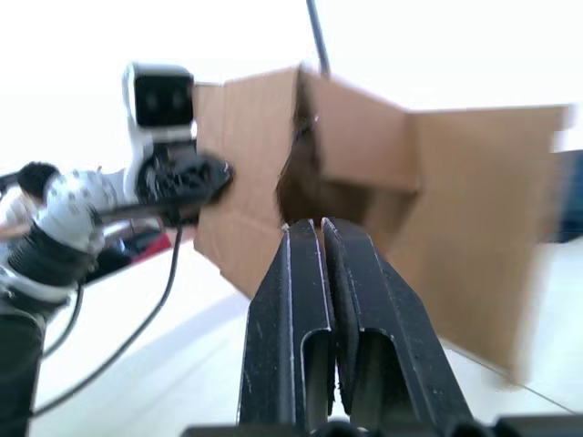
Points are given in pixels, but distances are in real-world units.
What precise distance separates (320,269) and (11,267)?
1.031 ft

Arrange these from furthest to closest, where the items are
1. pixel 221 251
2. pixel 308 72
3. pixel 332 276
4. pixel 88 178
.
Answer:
1. pixel 88 178
2. pixel 221 251
3. pixel 308 72
4. pixel 332 276

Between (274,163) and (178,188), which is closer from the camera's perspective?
(274,163)

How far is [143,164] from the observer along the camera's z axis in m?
0.237

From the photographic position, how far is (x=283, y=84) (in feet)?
0.412

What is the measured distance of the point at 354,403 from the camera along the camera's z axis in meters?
0.064

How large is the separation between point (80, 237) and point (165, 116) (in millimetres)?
134

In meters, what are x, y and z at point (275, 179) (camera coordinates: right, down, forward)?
(-0.007, -0.014, 0.135)

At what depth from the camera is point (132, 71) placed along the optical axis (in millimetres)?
216

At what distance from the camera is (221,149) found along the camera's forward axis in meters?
0.184

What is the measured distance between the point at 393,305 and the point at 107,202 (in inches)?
11.20

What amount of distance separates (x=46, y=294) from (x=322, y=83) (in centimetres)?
29.2

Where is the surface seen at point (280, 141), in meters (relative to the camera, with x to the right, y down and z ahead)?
(-0.005, -0.027, 0.130)

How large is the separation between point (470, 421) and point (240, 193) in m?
0.132

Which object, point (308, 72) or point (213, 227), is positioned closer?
point (308, 72)

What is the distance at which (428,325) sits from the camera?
62 millimetres

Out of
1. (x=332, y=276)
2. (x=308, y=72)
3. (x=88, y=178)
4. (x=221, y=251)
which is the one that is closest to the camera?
(x=332, y=276)

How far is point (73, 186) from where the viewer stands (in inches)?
10.88

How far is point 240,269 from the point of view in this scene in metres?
0.172

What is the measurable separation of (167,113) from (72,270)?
0.166m

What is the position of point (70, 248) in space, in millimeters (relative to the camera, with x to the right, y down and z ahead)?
(-184, 27, 289)

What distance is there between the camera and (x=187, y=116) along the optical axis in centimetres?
24.3

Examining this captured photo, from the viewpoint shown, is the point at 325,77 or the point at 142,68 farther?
the point at 142,68
